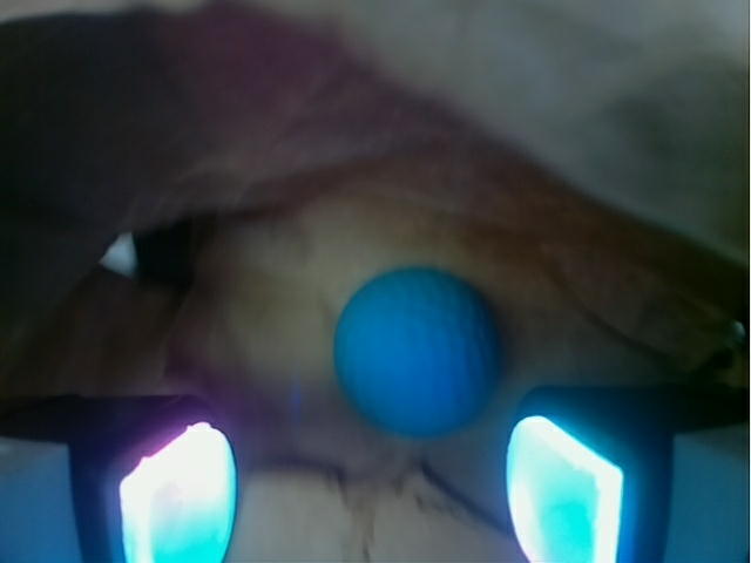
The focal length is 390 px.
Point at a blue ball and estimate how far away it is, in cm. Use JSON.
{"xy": [417, 353], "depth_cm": 8.7}
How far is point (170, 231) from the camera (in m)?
0.112
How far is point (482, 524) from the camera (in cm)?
9.8
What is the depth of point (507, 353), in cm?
10.6
